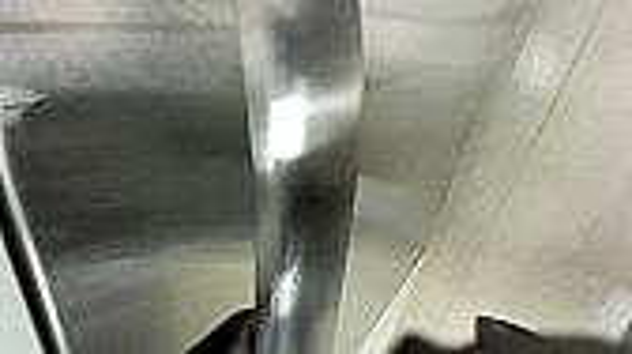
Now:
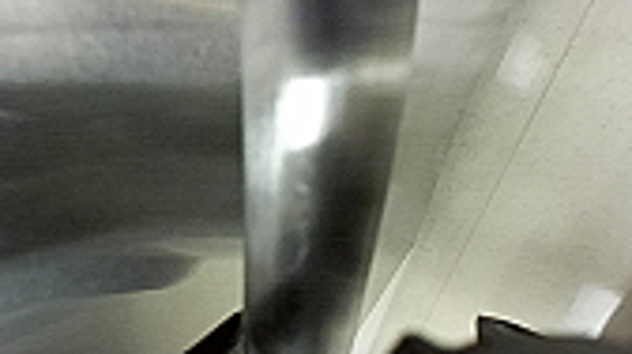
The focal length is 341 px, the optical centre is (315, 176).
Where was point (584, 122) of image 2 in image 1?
[596, 129]
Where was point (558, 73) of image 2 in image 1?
[568, 81]
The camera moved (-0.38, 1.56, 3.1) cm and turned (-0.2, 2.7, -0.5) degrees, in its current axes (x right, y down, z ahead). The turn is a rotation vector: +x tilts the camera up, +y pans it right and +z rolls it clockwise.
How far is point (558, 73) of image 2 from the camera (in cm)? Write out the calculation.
Match in image 1: (568, 81)
Lens distortion: small
Without the rotation = (568, 81) rotated by (0.2, -2.7, 0.5) degrees = (545, 85)
Disparity in x = 545 - 558 = -13 px
Pixels from centre = 545 - 315 = 230 px
Depth = (focal length × move right - pixels from centre × move ahead) / disparity = (341 × (-0.38) - 230 × 3.1) / (-13) = (-129.58 - 713) / (-13) = -842.58 / (-13) = 64.8 cm
